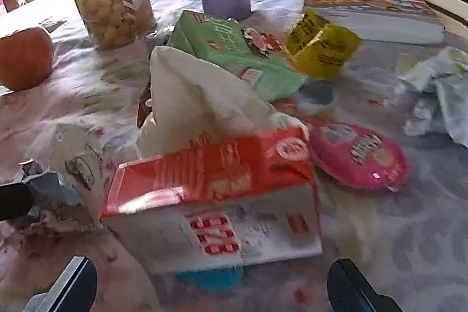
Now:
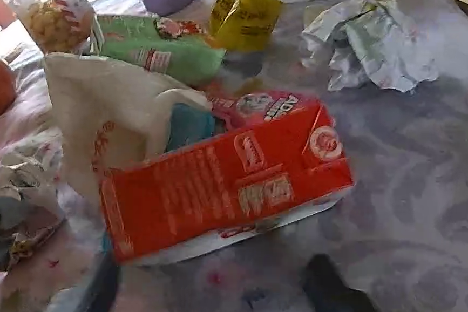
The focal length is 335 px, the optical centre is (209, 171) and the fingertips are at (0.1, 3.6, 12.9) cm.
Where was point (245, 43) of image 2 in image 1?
[321, 71]
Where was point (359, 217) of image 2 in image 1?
[425, 252]
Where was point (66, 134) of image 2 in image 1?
[160, 129]
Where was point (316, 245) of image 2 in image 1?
[389, 272]
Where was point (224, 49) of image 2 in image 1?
[306, 75]
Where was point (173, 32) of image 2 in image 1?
[260, 46]
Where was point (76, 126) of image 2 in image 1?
[179, 126]
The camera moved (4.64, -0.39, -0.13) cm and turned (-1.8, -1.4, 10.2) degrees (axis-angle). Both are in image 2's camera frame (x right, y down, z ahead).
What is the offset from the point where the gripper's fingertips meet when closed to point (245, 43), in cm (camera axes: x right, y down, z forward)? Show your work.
In image 1: (321, 71)
Lens distortion: too large to triangulate
Estimated depth ≈ 23.6 cm
Right of the camera ≈ 2.7 cm
Down from the camera ≈ -9.5 cm
Offset = (right, down, depth) - fingertips = (2.7, -9.5, 23.6) - (0.1, 3.6, 12.9) = (2.6, -13.1, 10.7) cm
Between the fingers? no
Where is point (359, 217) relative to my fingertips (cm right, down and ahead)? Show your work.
In image 1: (425, 252)
Lens distortion: too large to triangulate
Estimated depth ≈ 12.8 cm
Right of the camera ≈ 6.2 cm
Down from the camera ≈ 1.9 cm
Offset = (right, down, depth) - fingertips = (6.2, 1.9, 12.8) - (0.1, 3.6, 12.9) = (6.1, -1.7, -0.1) cm
Between the fingers? no
